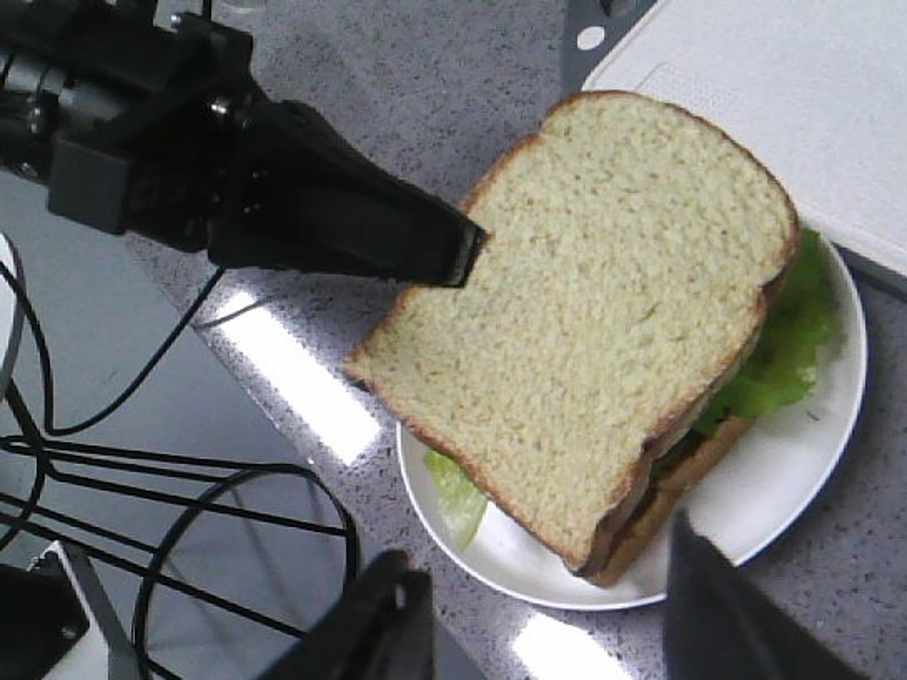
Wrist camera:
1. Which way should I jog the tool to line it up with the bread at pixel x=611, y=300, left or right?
right
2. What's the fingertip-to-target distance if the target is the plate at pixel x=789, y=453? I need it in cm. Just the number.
18
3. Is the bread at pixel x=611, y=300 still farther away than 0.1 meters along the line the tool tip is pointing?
yep
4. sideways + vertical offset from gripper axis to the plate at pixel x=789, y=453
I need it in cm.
right 8, down 5
